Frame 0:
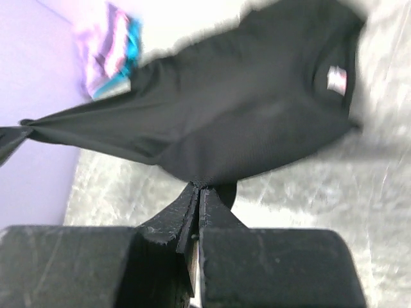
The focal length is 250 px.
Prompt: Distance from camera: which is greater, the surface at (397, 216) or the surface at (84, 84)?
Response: I think the surface at (84, 84).

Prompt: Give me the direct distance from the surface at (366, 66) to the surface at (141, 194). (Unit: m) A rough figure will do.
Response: I'd say 0.50 meters.

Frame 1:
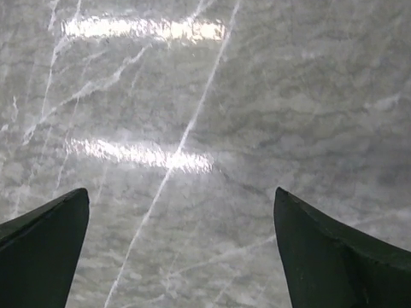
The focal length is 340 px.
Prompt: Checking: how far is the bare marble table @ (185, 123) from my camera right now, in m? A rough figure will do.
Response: Its depth is about 0.22 meters.

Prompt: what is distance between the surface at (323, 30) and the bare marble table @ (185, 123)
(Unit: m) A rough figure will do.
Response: Looks like 0.10 meters.

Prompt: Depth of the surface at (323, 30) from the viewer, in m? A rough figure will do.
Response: Approximately 0.18 meters.

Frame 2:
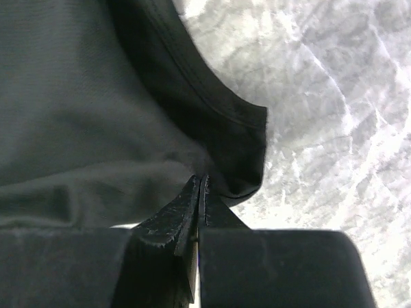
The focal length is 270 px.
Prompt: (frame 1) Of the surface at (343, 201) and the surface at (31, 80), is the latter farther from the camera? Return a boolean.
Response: True

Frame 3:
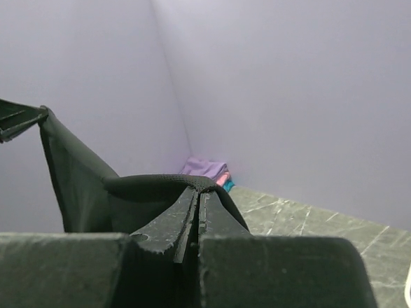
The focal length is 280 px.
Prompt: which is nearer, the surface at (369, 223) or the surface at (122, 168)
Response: Pretty sure it's the surface at (369, 223).

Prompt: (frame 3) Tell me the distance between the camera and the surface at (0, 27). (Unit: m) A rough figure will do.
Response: Its depth is about 0.71 meters.

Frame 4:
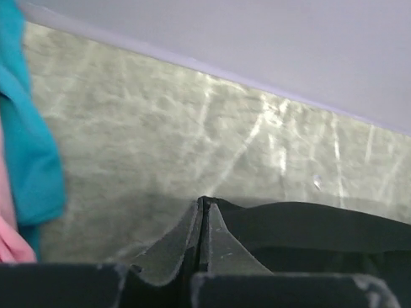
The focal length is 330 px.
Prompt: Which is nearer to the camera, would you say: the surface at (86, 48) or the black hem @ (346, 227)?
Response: The surface at (86, 48) is in front.

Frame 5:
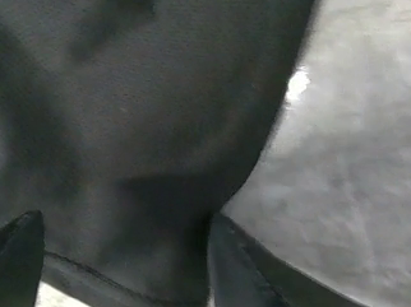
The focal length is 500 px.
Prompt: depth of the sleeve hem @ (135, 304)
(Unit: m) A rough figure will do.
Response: Depth: 0.17 meters.

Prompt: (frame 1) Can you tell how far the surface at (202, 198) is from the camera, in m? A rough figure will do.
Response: About 0.23 meters.

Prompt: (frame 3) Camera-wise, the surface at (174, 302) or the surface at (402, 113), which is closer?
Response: The surface at (174, 302).

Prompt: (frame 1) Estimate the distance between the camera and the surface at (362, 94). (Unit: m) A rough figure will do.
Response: It's 0.19 meters away.

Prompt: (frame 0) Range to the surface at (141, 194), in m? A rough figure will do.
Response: It's about 0.58 meters away.

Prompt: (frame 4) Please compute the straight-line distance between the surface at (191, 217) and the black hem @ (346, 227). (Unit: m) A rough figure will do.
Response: My estimate is 0.29 meters.

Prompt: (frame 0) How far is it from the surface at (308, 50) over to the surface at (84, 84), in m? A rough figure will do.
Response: I get 0.76 meters.

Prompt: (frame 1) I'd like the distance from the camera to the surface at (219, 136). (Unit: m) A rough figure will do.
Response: Looks like 0.21 meters.

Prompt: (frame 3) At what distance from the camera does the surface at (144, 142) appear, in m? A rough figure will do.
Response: Somewhere near 1.12 meters.

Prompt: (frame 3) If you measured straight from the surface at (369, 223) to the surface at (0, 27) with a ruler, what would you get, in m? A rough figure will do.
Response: Approximately 1.19 meters.

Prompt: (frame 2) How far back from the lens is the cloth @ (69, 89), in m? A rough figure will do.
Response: About 0.15 meters.

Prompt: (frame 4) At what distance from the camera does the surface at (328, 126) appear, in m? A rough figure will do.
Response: About 0.41 meters from the camera.

